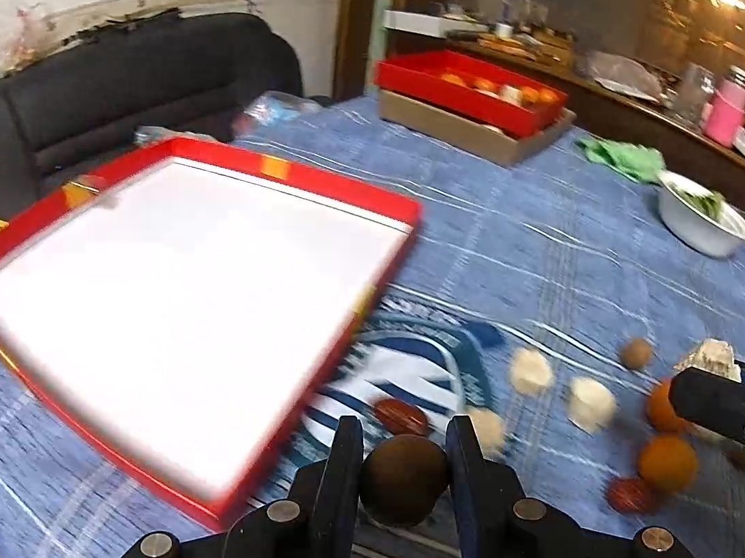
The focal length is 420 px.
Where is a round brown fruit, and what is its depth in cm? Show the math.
Pixel: (404, 479)
Edges: (367, 456), (436, 502)
Apparent size = sqrt((436 - 367)^2 + (502 - 456)^2) = 83 px
True size ≈ 2.2 cm
Depth = focal length * true size / apparent size = 420 * 2.2 / 83 = 11.1 cm
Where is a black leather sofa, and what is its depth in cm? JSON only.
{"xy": [71, 90], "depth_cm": 69.6}
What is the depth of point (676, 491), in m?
0.17
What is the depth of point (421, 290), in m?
0.28
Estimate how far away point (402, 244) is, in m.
0.27
